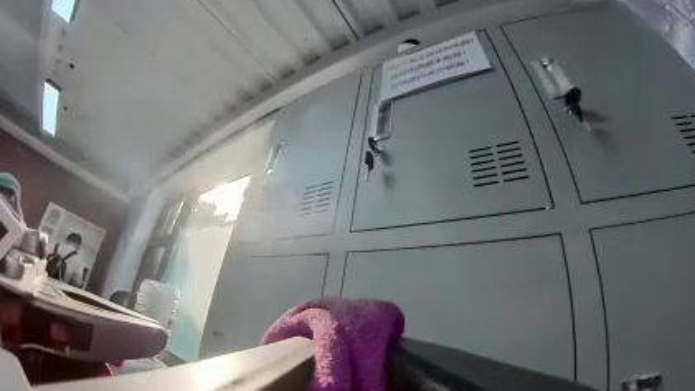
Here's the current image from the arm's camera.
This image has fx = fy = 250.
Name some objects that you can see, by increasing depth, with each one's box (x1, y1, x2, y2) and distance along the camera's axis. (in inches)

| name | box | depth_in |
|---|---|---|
| gray metal locker | [343, 236, 574, 378] | 8.5 |
| gray metal locker | [352, 33, 551, 231] | 12.8 |
| gray metal locker | [200, 254, 327, 358] | 15.9 |
| white paper sign | [380, 33, 492, 102] | 16.5 |
| gray metal locker | [234, 73, 360, 243] | 18.4 |

